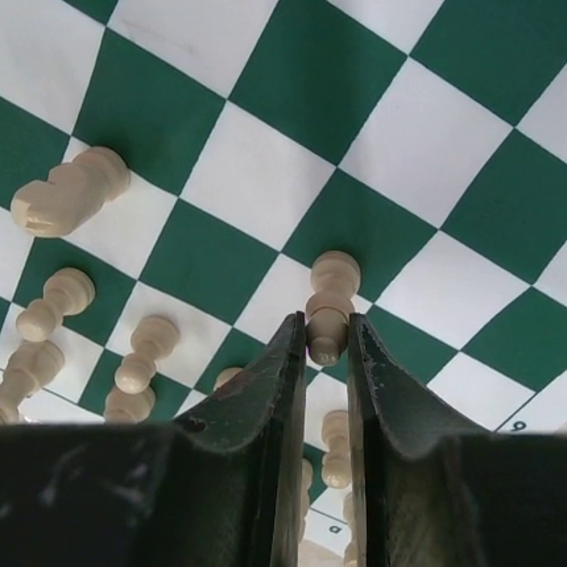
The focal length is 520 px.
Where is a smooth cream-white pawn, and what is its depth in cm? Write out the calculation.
Pixel: (153, 342)
Endpoints: (120, 389), (167, 319)
Size in pixels = √((167 − 120)² + (389 − 319)²) = 84 px
Physical size ≈ 2.9 cm
Depth = focal length × physical size / size in pixels = 520 × 2.9 / 84 = 18.0 cm
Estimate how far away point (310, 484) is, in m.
0.22
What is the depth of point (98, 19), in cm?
14.1
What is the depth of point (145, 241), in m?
0.17
